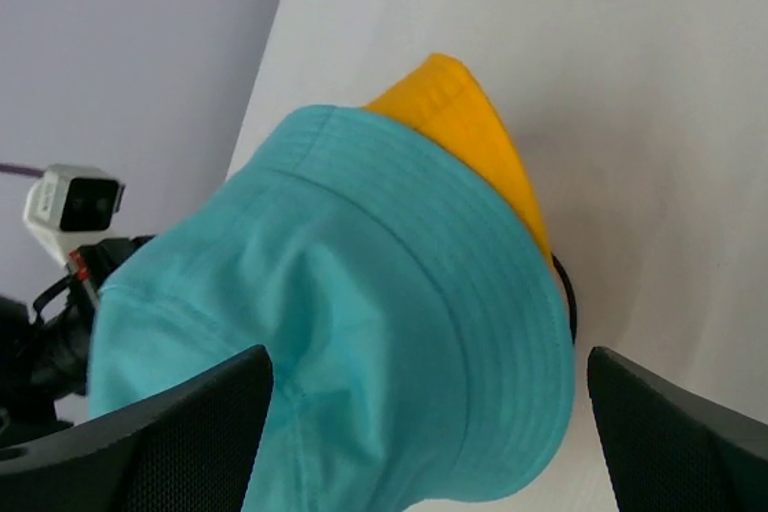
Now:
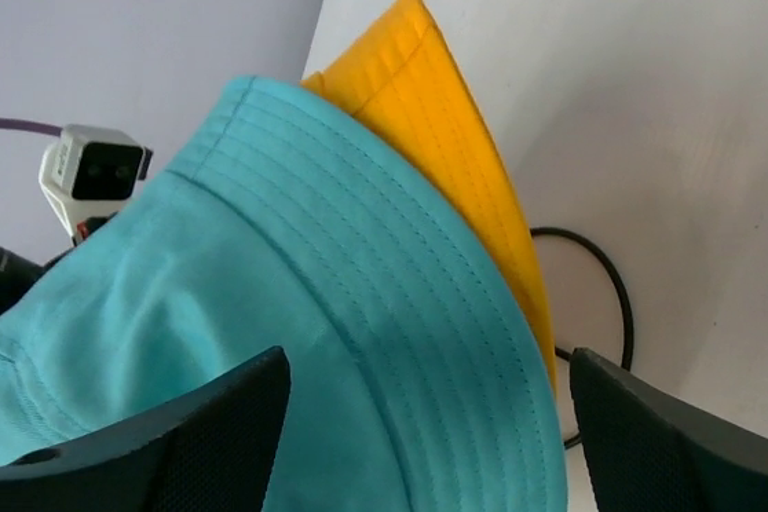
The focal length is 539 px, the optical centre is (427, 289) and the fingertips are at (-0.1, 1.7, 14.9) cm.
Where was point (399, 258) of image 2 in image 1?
[465, 227]
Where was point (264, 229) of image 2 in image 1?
[364, 207]
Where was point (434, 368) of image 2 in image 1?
[491, 302]
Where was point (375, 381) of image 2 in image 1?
[453, 311]
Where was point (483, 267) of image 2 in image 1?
[521, 234]
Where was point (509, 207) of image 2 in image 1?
[530, 197]
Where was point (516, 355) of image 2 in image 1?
[544, 293]
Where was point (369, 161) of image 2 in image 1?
[437, 164]
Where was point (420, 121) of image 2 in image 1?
[464, 139]
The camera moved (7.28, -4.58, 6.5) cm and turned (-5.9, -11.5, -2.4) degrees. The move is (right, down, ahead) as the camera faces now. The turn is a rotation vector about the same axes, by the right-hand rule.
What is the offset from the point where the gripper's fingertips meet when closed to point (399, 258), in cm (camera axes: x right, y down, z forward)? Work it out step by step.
In image 1: (465, 227)
Lens distortion: small
Corrected for the turn = (465, 227) rotated by (5.9, 11.5, 2.4) degrees = (583, 170)
Shift in x = 583 − 399 = 184 px
Pixels from centre = 583 − 427 = 156 px
Depth = (focal length × move right − pixels from centre × move ahead) / shift = (539 × 7.28 − 156 × 6.5) / 184 = (3923.92 − 1014) / 184 = 2909.92 / 184 = 15.8 cm
Right of the camera = (x − centre x) × depth / focal length = (399 − 427) × 15.8 / 539 = -0.8 cm
Down from the camera = (y − centre y) × depth / focal length = (258 − 289) × 15.8 / 539 = -0.9 cm
Offset = (right, down, depth) − fingertips = (-0.8, -0.9, 15.8) − (-0.1, 1.7, 14.9) = (-0.7, -2.6, 0.9) cm
Is that point where the fingertips would close? no
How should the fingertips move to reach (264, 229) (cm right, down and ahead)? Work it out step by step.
In image 1: (364, 207)
Lens distortion: small
Corrected for the turn = (364, 207) rotated by (5.9, 11.5, 2.4) degrees = (477, 149)
Shift in x = 477 − 264 = 213 px
Pixels from centre = 477 − 427 = 50 px
Depth = (focal length × move right − pixels from centre × move ahead) / shift = (539 × 7.28 − 50 × 6.5) / 213 = (3923.92 − 325) / 213 = 3598.92 / 213 = 16.9 cm
Right of the camera = (x − centre x) × depth / focal length = (264 − 427) × 16.9 / 539 = -5.1 cm
Down from the camera = (y − centre y) × depth / focal length = (229 − 289) × 16.9 / 539 = -1.9 cm
Offset = (right, down, depth) − fingertips = (-5.1, -1.9, 16.9) − (-0.1, 1.7, 14.9) = (-5.0, -3.6, 2.0) cm
Is that point where the fingertips would close? no
